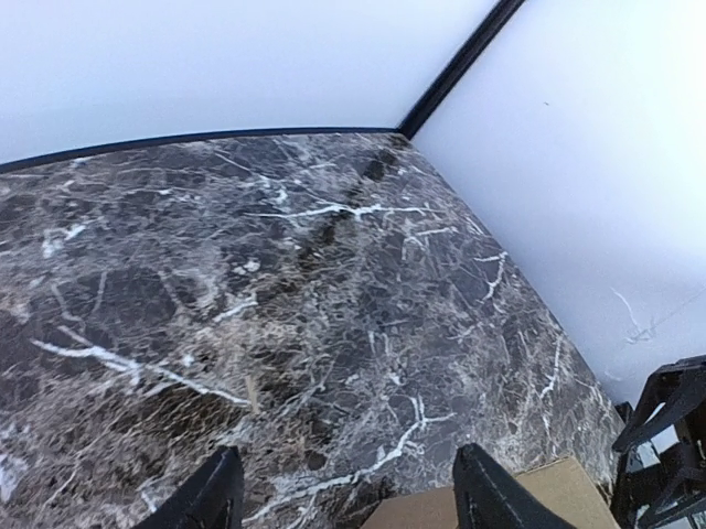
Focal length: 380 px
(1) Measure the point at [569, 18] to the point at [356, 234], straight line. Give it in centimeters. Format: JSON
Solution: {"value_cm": 54.9}
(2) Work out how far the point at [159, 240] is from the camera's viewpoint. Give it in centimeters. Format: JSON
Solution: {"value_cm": 29.2}
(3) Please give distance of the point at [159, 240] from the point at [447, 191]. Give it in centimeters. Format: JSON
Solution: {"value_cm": 49.1}
